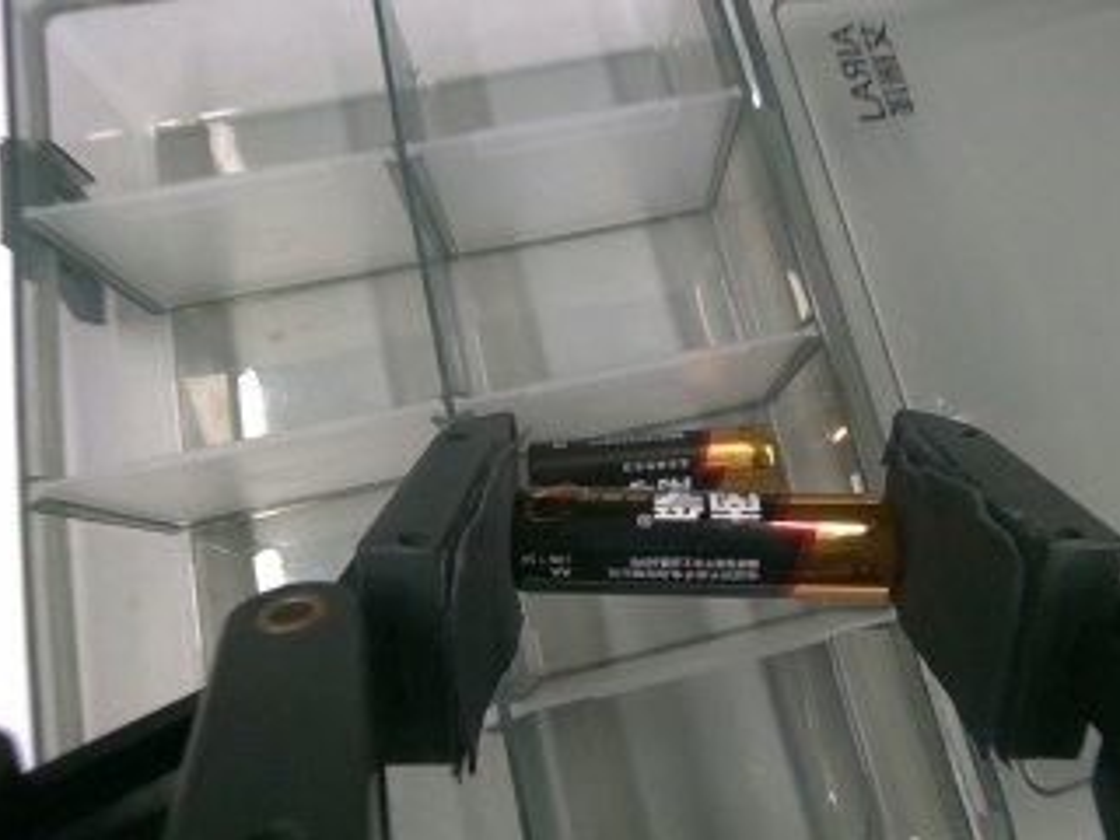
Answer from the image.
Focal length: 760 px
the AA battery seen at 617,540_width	1.1 centimeters
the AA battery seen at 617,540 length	4.2 centimeters
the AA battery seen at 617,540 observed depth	8.3 centimeters
